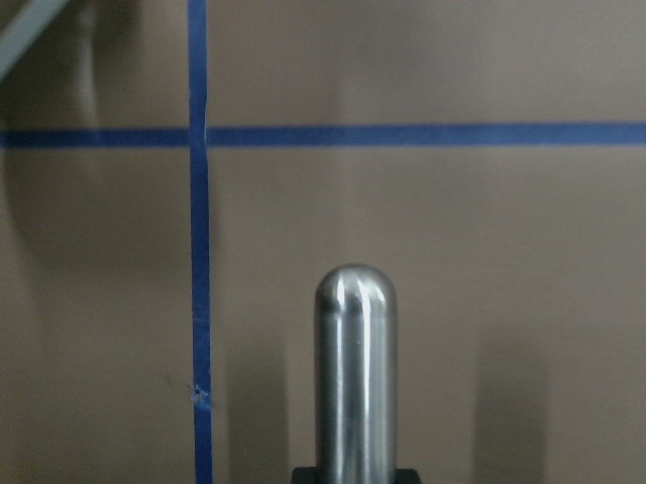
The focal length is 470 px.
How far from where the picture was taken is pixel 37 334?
26.1 cm

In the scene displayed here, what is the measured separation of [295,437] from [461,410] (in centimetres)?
8.2

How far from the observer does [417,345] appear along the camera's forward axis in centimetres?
21.8

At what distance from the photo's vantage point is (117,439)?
0.257 metres

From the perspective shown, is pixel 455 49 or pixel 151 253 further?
pixel 151 253

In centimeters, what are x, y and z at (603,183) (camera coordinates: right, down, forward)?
(11.7, -2.6, 19.6)

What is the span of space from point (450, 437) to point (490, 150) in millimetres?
132

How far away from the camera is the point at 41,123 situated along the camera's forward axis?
248 mm

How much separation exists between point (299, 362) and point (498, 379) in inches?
3.65

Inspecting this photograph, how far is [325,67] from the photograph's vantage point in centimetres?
21.5

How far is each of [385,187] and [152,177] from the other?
0.117 metres

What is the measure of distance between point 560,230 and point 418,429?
11.1 cm

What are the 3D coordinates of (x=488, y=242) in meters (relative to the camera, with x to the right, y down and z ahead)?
(0.073, -0.001, 0.208)

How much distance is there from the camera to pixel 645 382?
200 millimetres

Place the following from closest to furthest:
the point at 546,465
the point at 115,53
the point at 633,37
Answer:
the point at 633,37 < the point at 546,465 < the point at 115,53

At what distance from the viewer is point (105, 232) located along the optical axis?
24.6cm

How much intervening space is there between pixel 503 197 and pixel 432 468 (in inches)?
5.16

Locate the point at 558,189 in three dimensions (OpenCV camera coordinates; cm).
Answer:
(10.0, -2.4, 20.0)

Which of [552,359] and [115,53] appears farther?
[115,53]

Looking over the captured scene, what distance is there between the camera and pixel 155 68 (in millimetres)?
232

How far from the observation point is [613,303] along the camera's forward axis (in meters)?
0.199

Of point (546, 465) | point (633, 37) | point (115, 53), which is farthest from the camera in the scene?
point (115, 53)

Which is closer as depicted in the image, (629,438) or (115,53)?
(629,438)
